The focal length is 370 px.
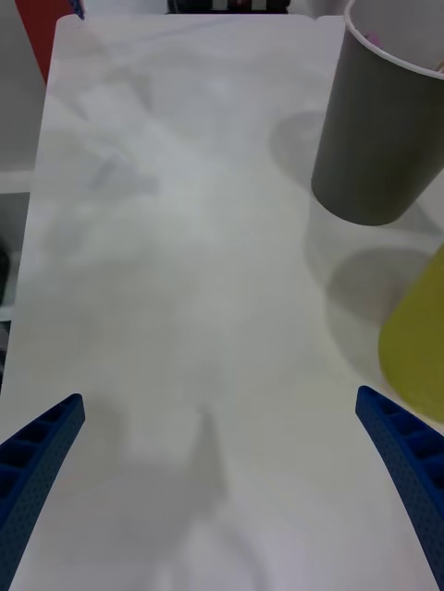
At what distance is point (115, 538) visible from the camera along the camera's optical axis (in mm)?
319

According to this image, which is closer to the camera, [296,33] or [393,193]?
[393,193]

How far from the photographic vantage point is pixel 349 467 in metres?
0.367

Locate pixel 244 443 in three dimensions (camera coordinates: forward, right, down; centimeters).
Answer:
(37.0, 2.7, 14.9)

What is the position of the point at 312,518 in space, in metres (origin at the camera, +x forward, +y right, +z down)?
(0.341, 0.089, 0.210)

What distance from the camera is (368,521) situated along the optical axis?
1.128 feet

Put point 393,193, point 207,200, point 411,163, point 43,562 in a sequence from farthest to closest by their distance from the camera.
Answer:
point 207,200 → point 393,193 → point 411,163 → point 43,562

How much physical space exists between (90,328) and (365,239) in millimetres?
394

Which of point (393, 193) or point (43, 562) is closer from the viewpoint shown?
point (43, 562)

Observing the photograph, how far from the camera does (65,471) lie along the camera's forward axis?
344mm

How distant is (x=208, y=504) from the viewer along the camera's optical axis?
1.111 ft

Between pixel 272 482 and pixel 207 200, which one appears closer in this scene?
pixel 272 482

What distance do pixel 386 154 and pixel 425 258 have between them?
173mm

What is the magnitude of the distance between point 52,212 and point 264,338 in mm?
341

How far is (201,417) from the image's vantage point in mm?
379

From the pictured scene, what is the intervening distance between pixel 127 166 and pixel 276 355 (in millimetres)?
372

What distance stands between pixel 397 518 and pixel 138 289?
0.369 metres

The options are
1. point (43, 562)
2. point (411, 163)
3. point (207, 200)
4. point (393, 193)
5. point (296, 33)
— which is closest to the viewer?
point (43, 562)

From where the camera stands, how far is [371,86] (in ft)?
1.230

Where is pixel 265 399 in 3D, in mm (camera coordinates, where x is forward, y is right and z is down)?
(396, 52, 110)

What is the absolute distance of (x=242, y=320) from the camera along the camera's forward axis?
443 mm

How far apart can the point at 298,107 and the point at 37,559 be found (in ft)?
2.479

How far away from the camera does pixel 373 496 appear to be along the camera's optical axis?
355 millimetres
